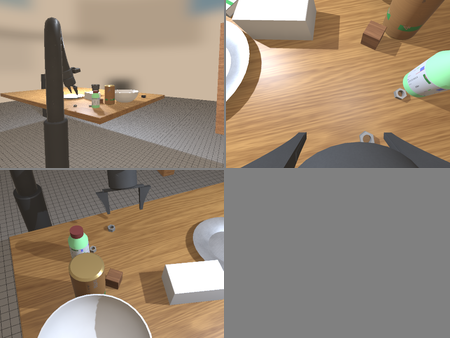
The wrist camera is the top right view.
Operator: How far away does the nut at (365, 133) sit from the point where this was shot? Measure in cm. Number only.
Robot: 17.8
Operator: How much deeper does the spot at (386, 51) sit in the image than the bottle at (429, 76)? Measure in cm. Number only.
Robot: 8.0
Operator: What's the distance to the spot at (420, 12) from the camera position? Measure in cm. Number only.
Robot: 16.8
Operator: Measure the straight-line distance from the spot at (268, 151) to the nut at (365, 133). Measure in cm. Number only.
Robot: 15.1
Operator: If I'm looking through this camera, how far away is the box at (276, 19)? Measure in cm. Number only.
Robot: 19.1
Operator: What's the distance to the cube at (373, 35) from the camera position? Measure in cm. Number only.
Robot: 20.1
